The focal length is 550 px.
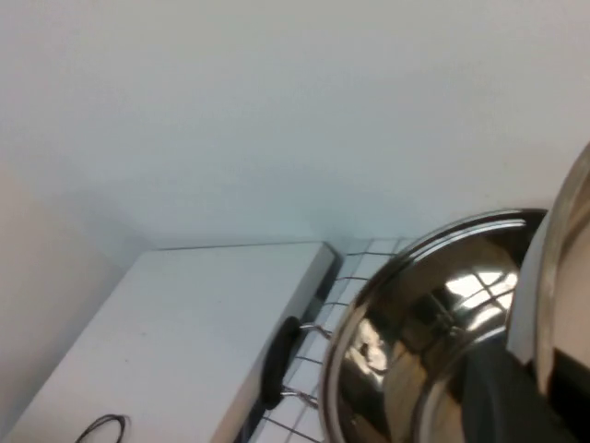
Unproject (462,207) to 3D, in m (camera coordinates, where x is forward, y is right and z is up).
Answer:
(0.574, 0.177, 0.030)

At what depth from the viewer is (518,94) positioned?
43.4 centimetres

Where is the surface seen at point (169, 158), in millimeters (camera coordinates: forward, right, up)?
(814, -178, 115)

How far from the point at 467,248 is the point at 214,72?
326 mm

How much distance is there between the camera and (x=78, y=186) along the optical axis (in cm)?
106.9

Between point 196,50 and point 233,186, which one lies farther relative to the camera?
point 233,186

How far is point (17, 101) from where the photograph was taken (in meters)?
0.900

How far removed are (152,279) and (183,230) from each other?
0.159 meters

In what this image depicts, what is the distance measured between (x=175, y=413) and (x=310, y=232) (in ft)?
1.018

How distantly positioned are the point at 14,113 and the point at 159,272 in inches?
15.03

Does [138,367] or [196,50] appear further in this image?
[138,367]

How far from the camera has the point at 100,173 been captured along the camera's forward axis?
3.187 feet

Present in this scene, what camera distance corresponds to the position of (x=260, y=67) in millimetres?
560

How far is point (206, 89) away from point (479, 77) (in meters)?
0.313

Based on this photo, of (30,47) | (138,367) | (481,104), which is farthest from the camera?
(138,367)

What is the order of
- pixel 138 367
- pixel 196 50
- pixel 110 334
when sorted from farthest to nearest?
pixel 110 334
pixel 138 367
pixel 196 50

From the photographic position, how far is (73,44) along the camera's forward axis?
0.689m

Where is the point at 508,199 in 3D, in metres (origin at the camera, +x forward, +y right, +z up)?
(0.535, 0.209, 0.035)

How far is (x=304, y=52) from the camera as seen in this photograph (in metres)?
0.512

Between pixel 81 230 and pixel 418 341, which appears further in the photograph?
pixel 81 230

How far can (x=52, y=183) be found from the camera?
1134mm

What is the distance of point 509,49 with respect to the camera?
407 millimetres

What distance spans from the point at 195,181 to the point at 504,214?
19.78 inches
